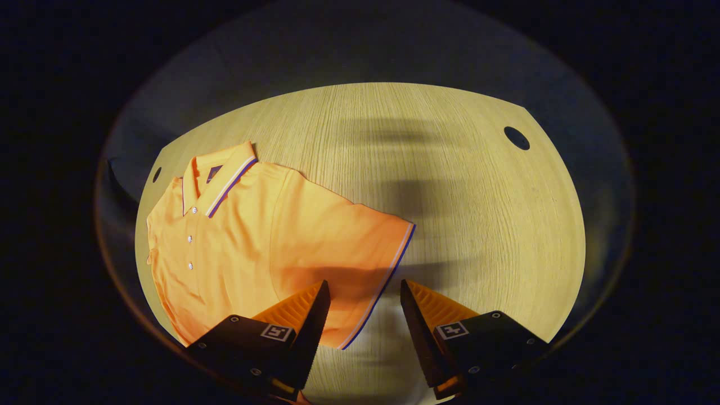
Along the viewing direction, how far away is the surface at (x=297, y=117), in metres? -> Roughly 0.213 m from the viewpoint.
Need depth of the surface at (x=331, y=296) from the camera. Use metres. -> That's 0.137 m.
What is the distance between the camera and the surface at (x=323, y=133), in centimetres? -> Its depth is about 19.7 cm.
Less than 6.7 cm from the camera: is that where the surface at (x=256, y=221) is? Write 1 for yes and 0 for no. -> 0
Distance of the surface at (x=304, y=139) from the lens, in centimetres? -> Estimated at 19.6 cm.
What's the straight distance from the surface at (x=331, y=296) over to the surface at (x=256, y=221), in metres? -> Looks like 0.112 m.
